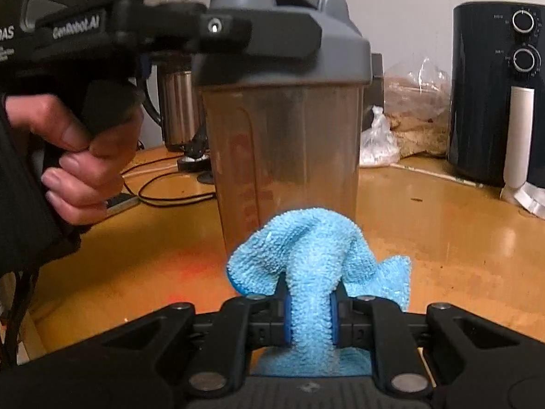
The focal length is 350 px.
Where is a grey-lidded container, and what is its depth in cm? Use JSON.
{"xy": [282, 112], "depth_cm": 14.8}
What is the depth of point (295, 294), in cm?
11.0
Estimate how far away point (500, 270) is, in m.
0.266
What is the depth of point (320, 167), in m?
0.166
